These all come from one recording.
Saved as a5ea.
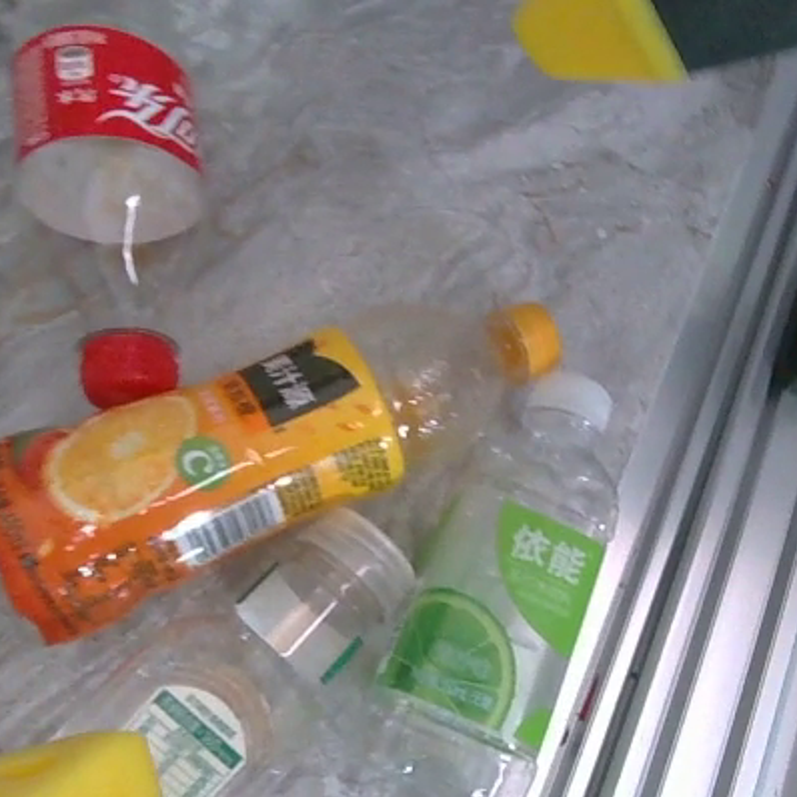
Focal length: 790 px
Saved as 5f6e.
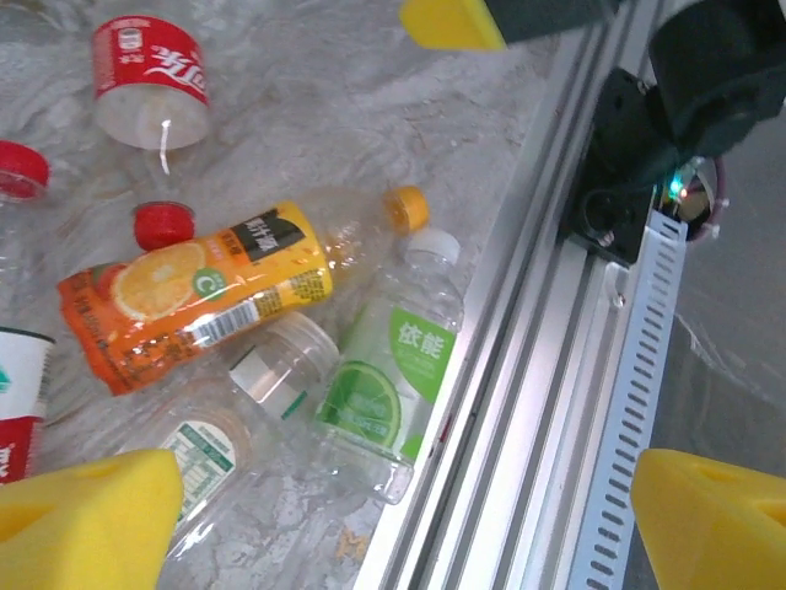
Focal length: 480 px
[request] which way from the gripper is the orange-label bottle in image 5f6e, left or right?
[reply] left
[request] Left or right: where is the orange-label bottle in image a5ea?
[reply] left
